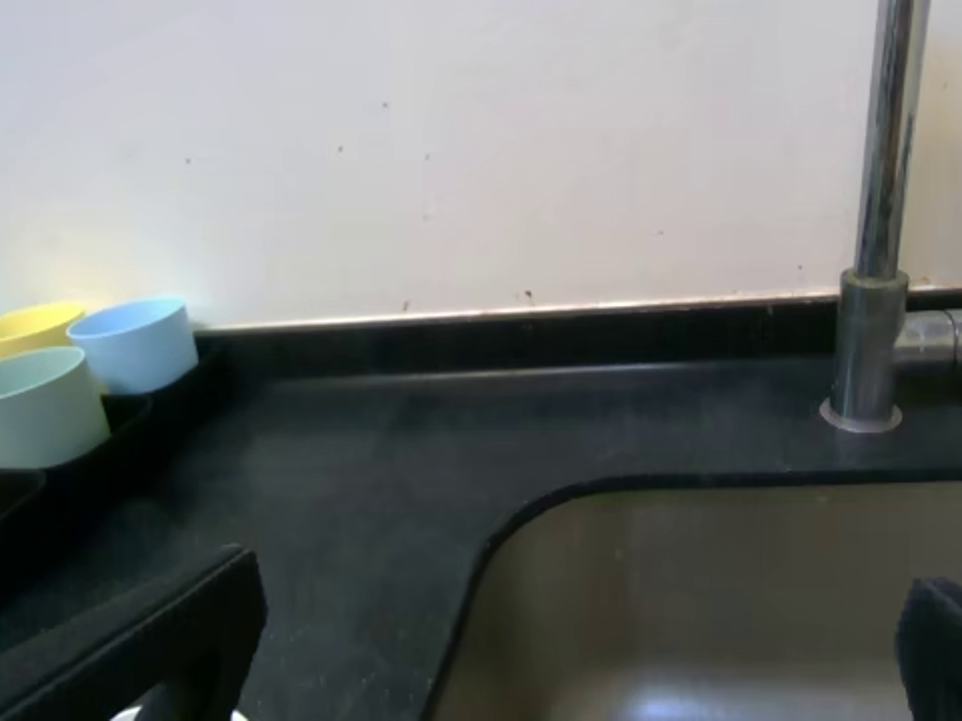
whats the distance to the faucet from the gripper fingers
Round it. Roughly 33 centimetres.
